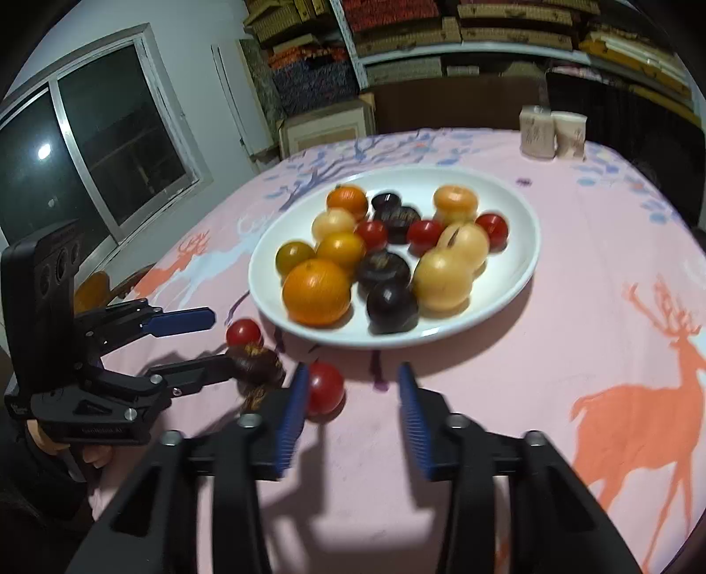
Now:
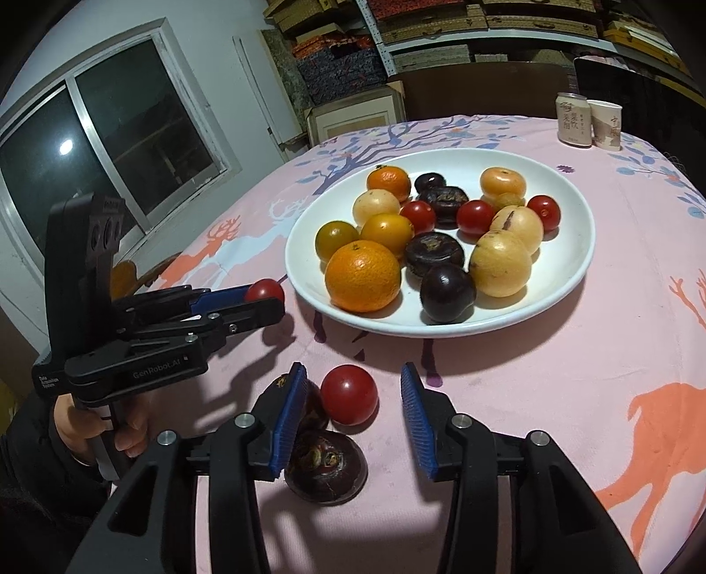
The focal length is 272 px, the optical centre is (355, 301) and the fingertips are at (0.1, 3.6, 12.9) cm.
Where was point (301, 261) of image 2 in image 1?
[262, 278]
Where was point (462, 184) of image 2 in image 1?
[418, 201]
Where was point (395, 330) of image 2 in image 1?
[344, 342]
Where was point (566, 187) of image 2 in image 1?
[517, 203]
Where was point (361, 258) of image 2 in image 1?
[313, 277]
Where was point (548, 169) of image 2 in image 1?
[501, 186]
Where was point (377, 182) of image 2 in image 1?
[335, 201]
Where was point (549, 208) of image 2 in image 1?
[495, 225]
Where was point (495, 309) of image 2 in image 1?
[438, 320]
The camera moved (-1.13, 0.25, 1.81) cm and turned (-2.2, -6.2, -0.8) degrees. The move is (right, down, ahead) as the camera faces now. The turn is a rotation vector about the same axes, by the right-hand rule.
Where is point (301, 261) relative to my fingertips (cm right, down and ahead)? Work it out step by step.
Same point in image 1: (262, 278)
Lens distortion: small
Without the rotation = (262, 278) rotated by (2.2, 6.2, 0.8) degrees = (294, 267)
Disparity in x = 294 - 301 = -7 px, too small to triangulate
Depth ≈ 21.4 cm
Right of the camera = (x - centre x) * depth / focal length = (301 - 355) * 21.4 / 272 = -4.2 cm
Down from the camera = (y - centre y) * depth / focal length = (261 - 301) * 21.4 / 272 = -3.1 cm
From the fingertips = (right, down, depth) - fingertips = (-4.2, -3.1, 21.4) - (0.1, 3.6, 12.9) = (-4.3, -6.7, 8.5) cm
Between the fingers? no
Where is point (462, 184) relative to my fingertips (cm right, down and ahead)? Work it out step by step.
Same point in image 1: (418, 201)
Lens distortion: too large to triangulate
Depth ≈ 25.7 cm
Right of the camera ≈ 11.5 cm
Down from the camera ≈ -12.5 cm
From the fingertips = (right, down, depth) - fingertips = (11.5, -12.5, 25.7) - (0.1, 3.6, 12.9) = (11.4, -16.1, 12.8) cm
Between the fingers? no
